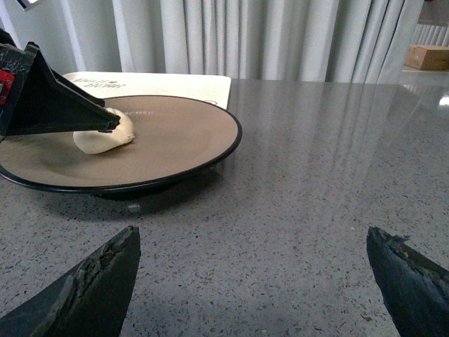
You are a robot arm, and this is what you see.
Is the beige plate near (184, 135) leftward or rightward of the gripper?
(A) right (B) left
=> (B)
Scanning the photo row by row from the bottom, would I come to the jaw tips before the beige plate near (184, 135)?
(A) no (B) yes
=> (B)
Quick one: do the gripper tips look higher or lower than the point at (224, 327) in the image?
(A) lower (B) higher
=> (B)
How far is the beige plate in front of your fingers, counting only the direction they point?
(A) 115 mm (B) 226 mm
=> (B)
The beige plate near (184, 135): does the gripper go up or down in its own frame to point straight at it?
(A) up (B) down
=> (B)
